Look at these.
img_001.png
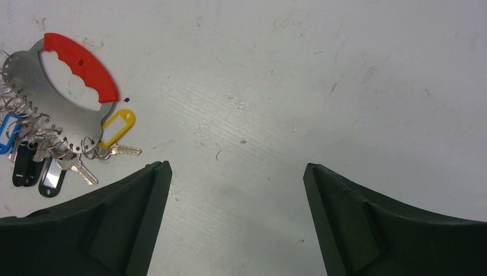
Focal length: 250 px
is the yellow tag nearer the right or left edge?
Left
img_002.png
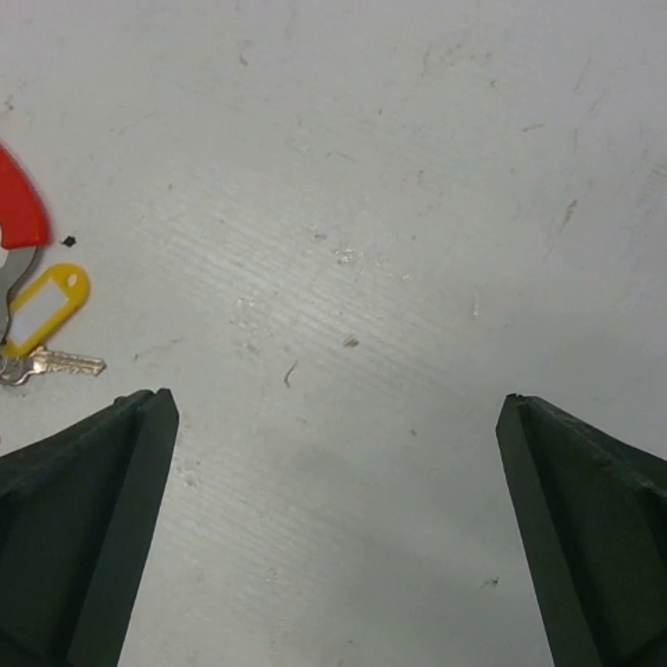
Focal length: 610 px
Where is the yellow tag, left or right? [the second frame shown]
Left
